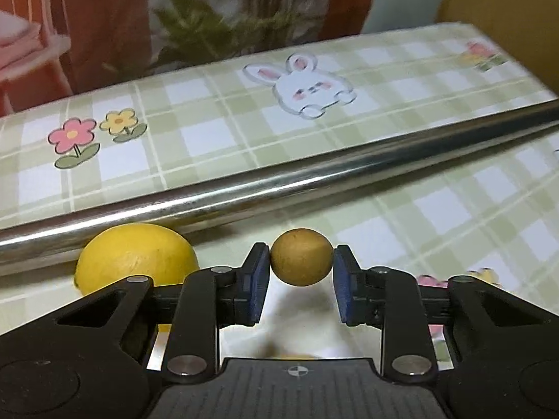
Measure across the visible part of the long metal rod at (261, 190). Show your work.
Physical size: about 2.5 cm
Opposite edges: (256, 169), (266, 211)
Size in the image = sqrt((266 - 256)^2 + (211 - 169)^2) = 43 px
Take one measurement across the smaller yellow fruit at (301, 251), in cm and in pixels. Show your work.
Physical size: about 2.3 cm
Opposite edges: (301, 228), (301, 286)
Size in the image = 286 - 228 = 58 px
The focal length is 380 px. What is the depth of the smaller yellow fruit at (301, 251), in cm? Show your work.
Distance from the camera = focal length * physical size / size in the image = 380 * 2.3 / 58 = 15.1 cm
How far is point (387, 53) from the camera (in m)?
0.387
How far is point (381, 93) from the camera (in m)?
0.336
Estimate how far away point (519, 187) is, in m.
0.281
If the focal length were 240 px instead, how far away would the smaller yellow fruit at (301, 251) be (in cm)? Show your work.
Distance from the camera = focal length * physical size / size in the image = 240 * 2.3 / 58 = 9.5 cm
